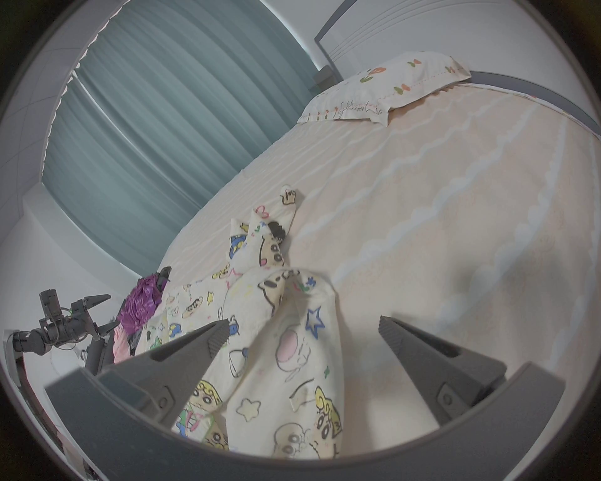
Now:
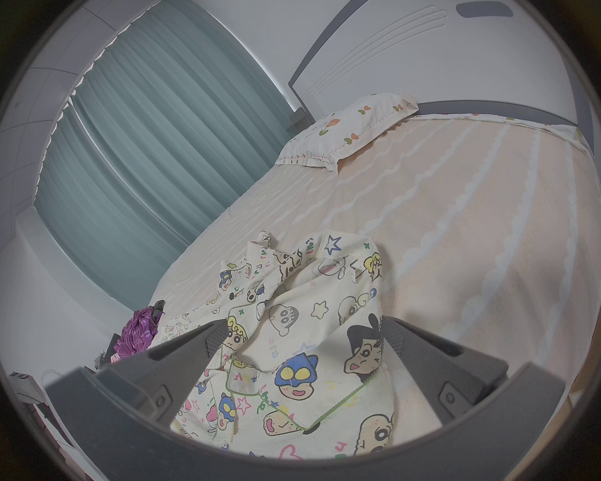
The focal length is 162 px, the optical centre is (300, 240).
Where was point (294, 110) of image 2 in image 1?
[319, 68]
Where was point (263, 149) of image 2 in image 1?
[284, 108]
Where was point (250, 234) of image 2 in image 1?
[270, 192]
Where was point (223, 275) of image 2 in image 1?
[234, 240]
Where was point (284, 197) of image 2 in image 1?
[313, 151]
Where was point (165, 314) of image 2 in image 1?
[170, 282]
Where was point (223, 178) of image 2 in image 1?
[238, 139]
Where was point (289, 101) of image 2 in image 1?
[314, 58]
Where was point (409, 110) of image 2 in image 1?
[461, 75]
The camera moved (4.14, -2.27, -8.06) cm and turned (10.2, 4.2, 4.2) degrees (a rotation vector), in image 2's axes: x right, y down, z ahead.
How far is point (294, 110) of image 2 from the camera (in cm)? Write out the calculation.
Match in image 1: (319, 68)
Lens distortion: too large to triangulate
Estimated depth ≈ 121.0 cm
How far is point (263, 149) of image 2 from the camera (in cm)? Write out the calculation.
Match in image 1: (284, 108)
Lens distortion: too large to triangulate
Estimated depth ≈ 135.4 cm
